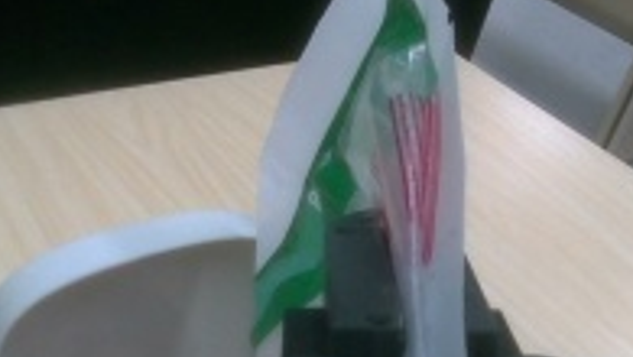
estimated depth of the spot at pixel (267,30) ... 44.0 in.
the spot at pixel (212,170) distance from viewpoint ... 18.7 in.
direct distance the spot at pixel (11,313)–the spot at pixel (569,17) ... 81.5 in.
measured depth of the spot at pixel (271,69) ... 24.1 in.
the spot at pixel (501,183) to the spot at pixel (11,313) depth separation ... 15.7 in.
